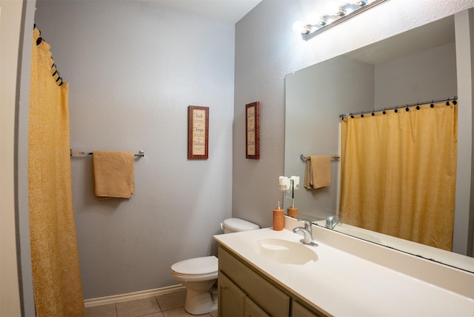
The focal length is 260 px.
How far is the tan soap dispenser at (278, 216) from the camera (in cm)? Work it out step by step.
Opposite edges: (278, 201), (278, 231)
Physical size ≈ 21.8 cm
Size in the image = 231 − 201 = 30 px
Depth = focal length × physical size / size in the image = 260 × 21.8 / 30 = 188.9 cm
